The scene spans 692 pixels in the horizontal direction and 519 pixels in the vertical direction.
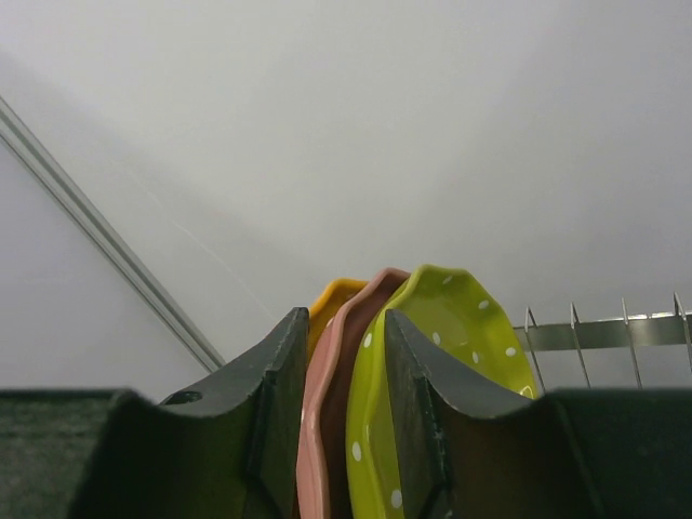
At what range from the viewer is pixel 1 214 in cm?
58.6

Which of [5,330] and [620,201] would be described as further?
[5,330]

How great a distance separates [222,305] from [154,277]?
0.137 m

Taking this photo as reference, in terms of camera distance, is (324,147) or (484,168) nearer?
(484,168)

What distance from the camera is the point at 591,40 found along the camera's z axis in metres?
0.296

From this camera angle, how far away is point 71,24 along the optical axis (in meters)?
0.467

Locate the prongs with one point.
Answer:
(633,353)

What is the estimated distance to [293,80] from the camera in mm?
405

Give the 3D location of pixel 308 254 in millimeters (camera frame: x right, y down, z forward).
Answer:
(-53, -12, 545)

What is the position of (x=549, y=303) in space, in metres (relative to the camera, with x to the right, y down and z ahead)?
(0.214, 0.042, 0.451)

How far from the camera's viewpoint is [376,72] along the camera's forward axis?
0.369m

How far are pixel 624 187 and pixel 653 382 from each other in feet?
0.839

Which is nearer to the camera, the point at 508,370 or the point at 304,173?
the point at 508,370

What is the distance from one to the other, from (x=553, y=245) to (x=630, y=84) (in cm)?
15.3

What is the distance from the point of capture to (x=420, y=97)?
1.206 feet

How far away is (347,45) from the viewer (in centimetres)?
36.6

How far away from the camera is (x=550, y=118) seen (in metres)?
0.337

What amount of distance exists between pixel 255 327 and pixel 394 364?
2.027ft
